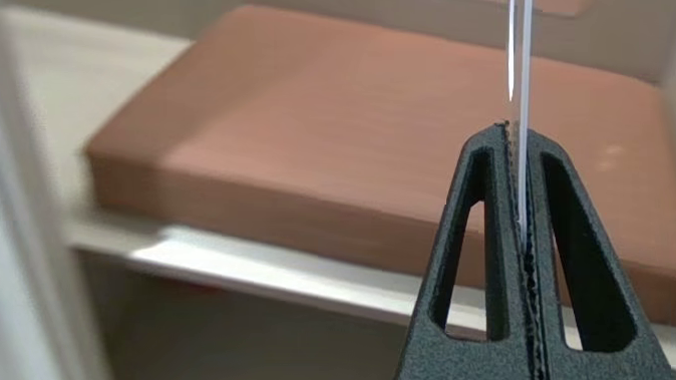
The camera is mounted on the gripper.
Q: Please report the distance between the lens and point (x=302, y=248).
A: 73.2 centimetres
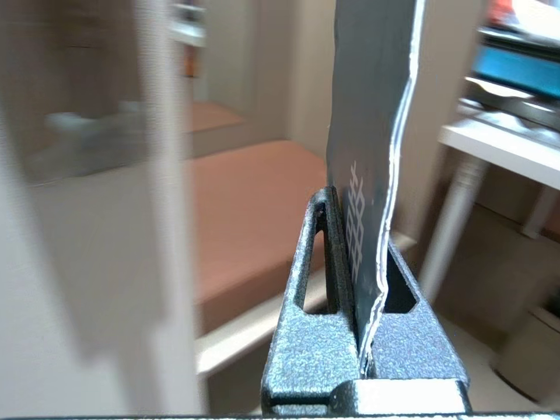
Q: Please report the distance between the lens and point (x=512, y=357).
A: 102.1 centimetres
